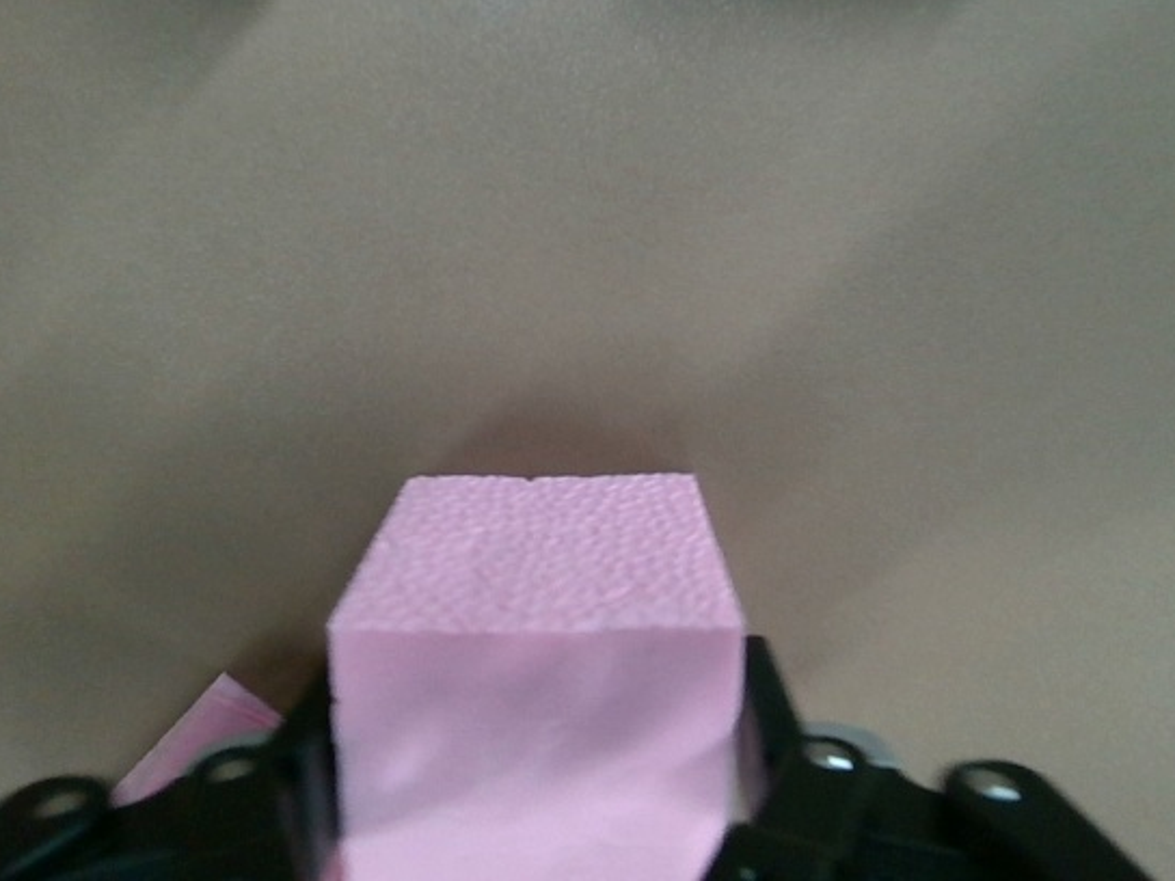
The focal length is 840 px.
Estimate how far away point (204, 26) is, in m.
0.156
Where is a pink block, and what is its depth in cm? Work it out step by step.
Location: (538, 633)
Edges: (331, 678), (739, 678)
Size in pixels = 739 − 331 = 408 px
True size ≈ 5.8 cm
Depth = focal length × true size ÷ size in pixels = 840 × 5.8 ÷ 408 = 11.9 cm
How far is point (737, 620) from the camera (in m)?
0.119
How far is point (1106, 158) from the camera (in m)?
0.165
